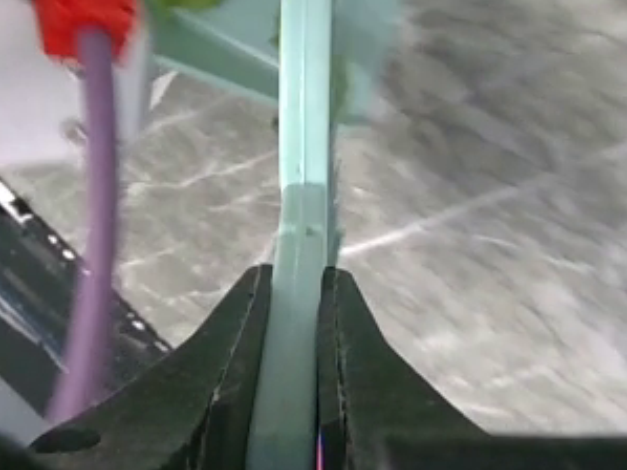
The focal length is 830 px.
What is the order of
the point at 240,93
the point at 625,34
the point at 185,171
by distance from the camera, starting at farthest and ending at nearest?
the point at 185,171 > the point at 240,93 > the point at 625,34

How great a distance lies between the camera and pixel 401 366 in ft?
0.313

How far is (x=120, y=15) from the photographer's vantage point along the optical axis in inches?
7.28

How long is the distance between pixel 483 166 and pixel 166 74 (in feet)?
0.467

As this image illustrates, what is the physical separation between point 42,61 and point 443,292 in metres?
0.201

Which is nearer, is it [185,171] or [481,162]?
[481,162]

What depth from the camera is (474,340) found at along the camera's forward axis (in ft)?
1.137

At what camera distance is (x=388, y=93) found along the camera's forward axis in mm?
314

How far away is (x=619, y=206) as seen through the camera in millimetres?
295

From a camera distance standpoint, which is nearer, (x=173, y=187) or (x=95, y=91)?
(x=95, y=91)

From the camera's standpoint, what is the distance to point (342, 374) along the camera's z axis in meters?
0.093

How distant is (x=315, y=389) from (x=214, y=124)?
0.279 meters

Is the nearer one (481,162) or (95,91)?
(95,91)

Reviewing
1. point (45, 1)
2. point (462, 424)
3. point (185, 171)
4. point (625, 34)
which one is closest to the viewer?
point (462, 424)

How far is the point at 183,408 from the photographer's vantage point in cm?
8.3

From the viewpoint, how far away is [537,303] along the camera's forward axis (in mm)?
326

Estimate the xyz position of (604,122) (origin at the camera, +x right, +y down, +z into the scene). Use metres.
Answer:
(0.102, -0.039, 0.284)

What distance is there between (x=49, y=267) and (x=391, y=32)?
0.779 ft

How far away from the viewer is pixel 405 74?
308 mm

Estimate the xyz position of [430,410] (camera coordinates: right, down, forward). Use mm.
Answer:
(12, 17, 83)

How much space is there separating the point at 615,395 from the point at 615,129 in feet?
0.365

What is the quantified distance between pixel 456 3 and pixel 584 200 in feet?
0.280

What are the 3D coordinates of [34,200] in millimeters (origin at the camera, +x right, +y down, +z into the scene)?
(-144, -18, 427)
